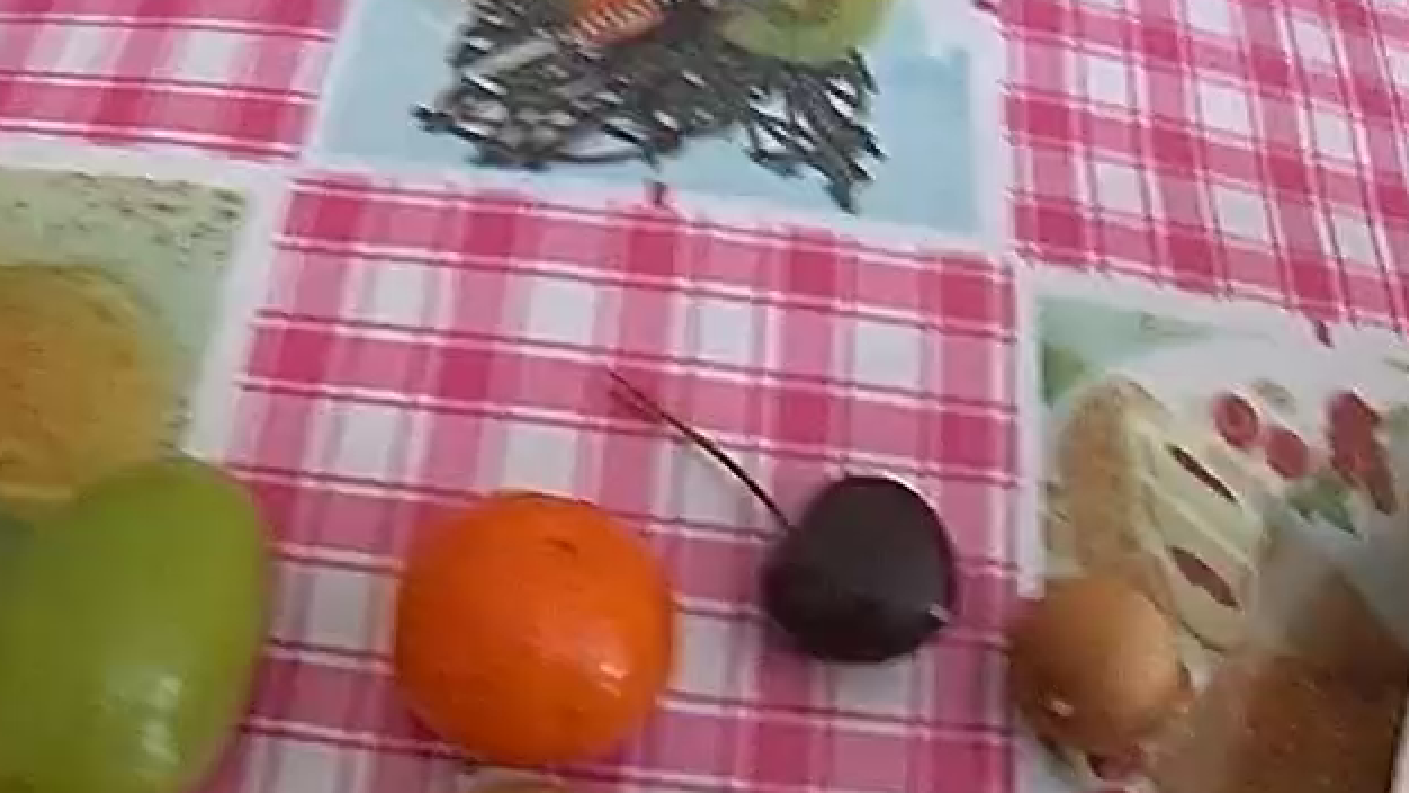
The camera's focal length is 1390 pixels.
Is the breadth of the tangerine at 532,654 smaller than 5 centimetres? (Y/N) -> Y
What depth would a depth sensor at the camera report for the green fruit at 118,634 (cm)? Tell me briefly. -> I'd say 15.9 centimetres.
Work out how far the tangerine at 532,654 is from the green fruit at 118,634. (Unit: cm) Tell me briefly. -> Around 5.1 centimetres, point to point.
